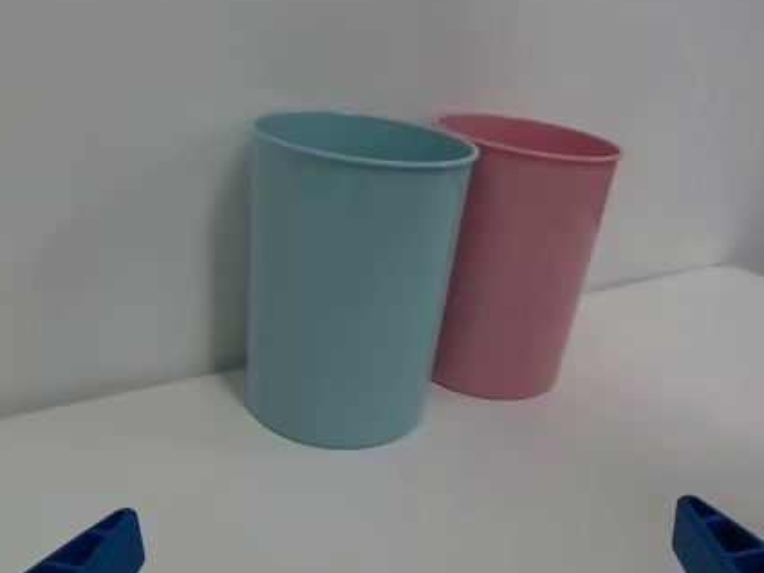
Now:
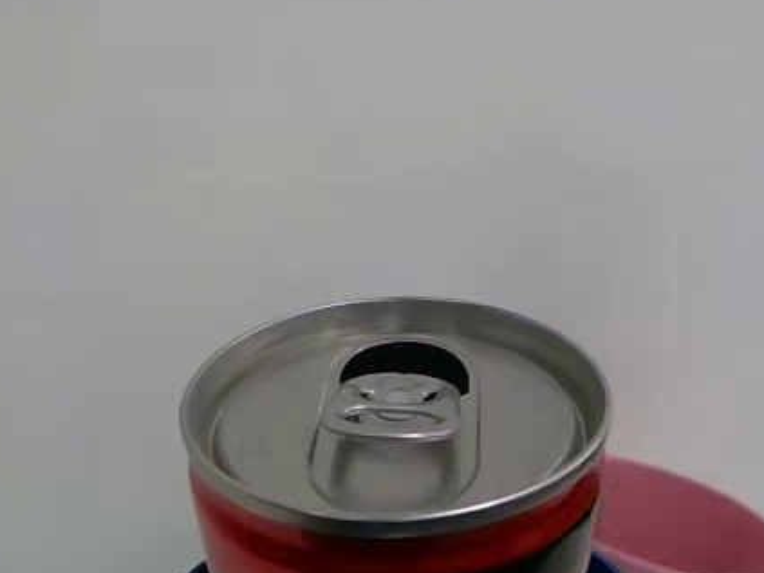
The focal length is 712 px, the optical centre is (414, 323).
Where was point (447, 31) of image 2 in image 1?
out of view
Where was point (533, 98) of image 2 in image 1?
out of view
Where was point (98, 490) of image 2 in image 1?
[125, 111]
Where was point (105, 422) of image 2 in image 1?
[123, 53]
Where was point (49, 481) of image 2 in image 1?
[89, 102]
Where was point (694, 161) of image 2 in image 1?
out of view
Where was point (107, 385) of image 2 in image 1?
[121, 21]
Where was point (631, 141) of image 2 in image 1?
out of view
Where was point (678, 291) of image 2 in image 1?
out of view
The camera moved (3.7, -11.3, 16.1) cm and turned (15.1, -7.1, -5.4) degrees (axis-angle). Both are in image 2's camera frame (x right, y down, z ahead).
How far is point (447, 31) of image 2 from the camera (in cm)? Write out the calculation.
In image 1: out of view, so can't triangulate
Estimated depth ≈ 38.0 cm
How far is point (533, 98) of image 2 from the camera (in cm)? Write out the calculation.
In image 1: out of view, so can't triangulate
Estimated depth ≈ 41.4 cm
